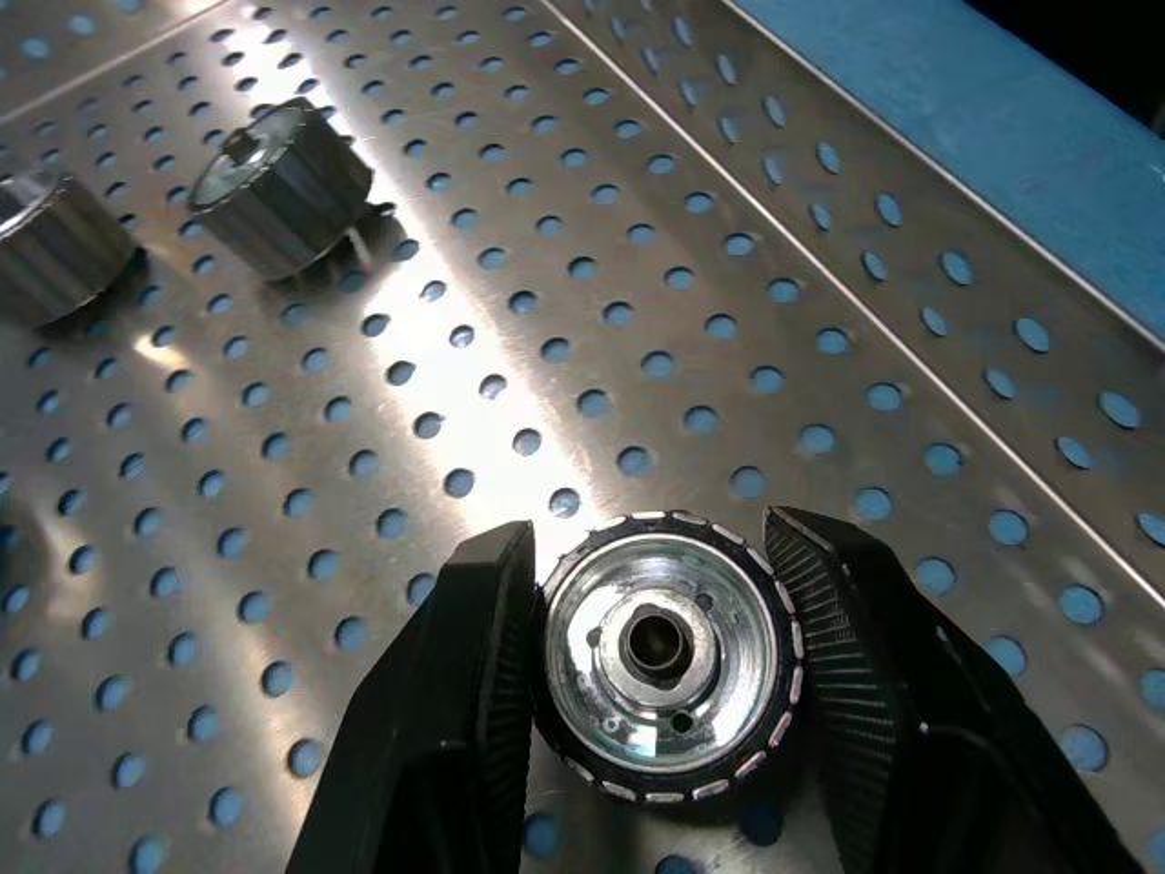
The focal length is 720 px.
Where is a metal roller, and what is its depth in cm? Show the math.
Location: (281, 195)
Opposite edges: (228, 243), (338, 134)
Size in the image = √((338 − 228)² + (243 − 134)²) = 155 px
Actual size ≈ 3.6 cm
Distance from the camera = focal length × actual size ÷ size in the image = 720 × 3.6 ÷ 155 = 16.7 cm
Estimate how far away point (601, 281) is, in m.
0.158
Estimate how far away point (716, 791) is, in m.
0.087
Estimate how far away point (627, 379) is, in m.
0.147
